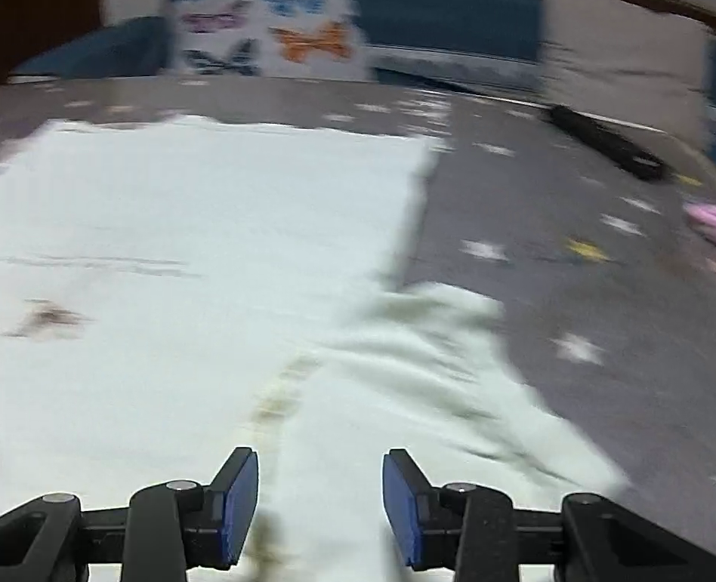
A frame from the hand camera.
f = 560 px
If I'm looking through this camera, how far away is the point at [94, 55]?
I'd say 1.542 m.
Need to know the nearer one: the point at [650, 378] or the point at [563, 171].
The point at [650, 378] is the nearer one.
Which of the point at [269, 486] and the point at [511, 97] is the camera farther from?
The point at [511, 97] is deeper.
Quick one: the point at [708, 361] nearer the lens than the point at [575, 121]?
Yes
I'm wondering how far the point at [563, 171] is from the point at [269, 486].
Roughly 0.389 m.
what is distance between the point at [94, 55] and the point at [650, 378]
It comes to 1.808 m.
